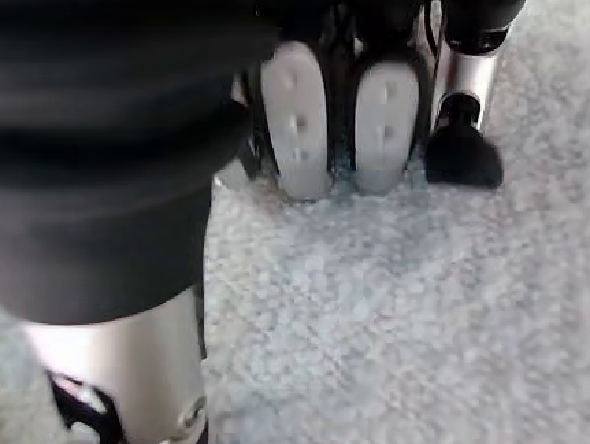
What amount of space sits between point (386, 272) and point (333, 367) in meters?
0.033

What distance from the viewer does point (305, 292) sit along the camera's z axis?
128mm

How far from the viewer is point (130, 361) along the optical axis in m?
0.068

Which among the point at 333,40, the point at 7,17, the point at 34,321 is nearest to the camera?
the point at 7,17

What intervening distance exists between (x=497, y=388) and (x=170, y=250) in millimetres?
101

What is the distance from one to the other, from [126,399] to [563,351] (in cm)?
11.7

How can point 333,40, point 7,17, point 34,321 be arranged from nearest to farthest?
point 7,17 < point 34,321 < point 333,40

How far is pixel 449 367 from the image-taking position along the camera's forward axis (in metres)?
0.119

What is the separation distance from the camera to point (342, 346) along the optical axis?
12.2 centimetres

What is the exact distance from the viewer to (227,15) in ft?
0.171

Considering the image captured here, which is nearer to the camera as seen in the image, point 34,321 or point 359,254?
point 34,321

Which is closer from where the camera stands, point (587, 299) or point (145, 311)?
point (145, 311)

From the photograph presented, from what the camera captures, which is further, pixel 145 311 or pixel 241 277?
pixel 241 277

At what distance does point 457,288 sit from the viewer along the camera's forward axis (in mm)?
127

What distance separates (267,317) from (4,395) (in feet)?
0.244

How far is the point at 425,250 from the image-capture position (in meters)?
0.132

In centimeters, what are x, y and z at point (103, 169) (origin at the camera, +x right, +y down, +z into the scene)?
(-2.2, -0.6, 5.2)

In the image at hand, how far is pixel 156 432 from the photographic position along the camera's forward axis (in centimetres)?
7.6

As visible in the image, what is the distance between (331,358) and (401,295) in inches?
1.11

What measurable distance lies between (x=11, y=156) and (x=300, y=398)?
9.3 cm

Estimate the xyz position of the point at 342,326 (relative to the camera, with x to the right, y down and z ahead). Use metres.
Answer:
(0.014, 0.031, 0.124)

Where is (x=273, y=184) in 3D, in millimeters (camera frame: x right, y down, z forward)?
(-7, -12, 142)

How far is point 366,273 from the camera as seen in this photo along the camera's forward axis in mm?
129
